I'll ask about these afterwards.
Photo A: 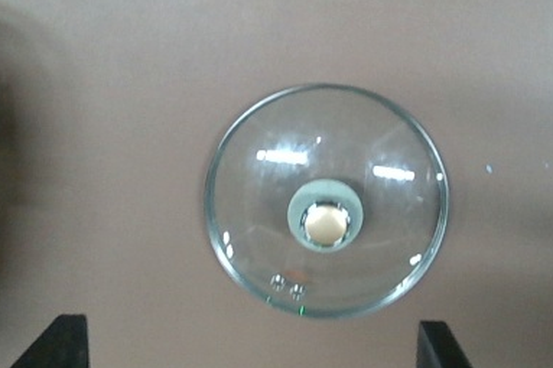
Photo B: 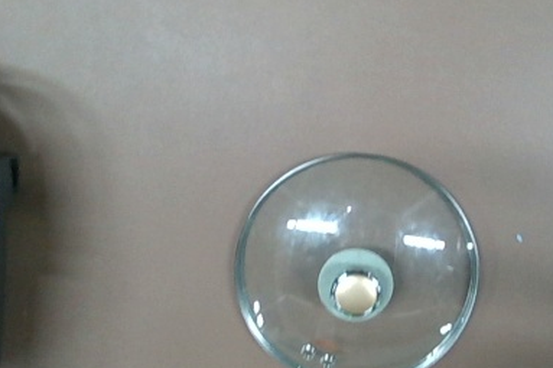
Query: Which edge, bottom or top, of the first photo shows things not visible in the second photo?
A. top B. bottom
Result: B
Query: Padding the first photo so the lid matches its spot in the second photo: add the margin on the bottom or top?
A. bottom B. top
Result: B
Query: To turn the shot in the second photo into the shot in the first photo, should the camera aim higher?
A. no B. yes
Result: A
